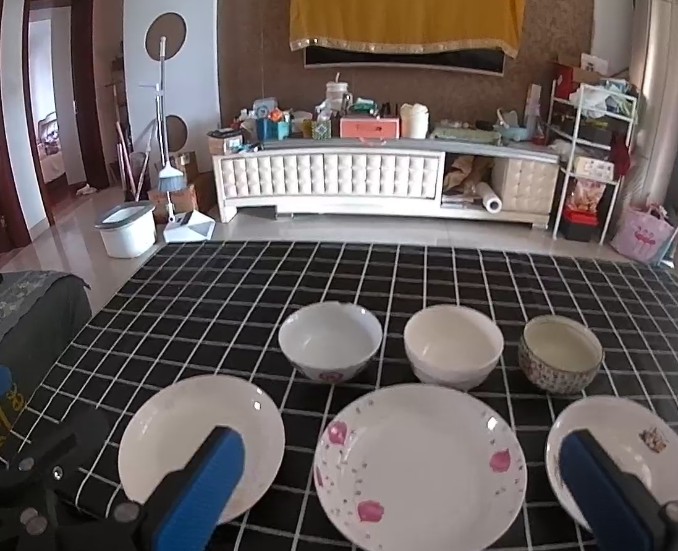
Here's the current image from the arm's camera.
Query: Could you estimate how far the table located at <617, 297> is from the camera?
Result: 540mm
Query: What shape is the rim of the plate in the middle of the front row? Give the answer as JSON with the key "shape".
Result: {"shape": "round"}
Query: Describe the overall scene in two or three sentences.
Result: Three bowls and three plates are set out on a black cloth with a white grid pattern, with two blue-padded gripper fingers reaching in from the bottom. Behind them is a living room with a long, cluttered white cabinet against a brown wall. A yellow cloth hangs over a dark screen on that wall, and a broom and a bin stand to the left.
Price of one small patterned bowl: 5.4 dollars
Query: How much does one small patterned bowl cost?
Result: One small patterned bowl costs 5.4 dollars.
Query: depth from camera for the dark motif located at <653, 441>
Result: 274mm
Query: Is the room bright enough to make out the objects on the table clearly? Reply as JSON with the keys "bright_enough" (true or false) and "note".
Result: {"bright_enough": true, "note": "The room is lit well enough to see the dishes clearly"}
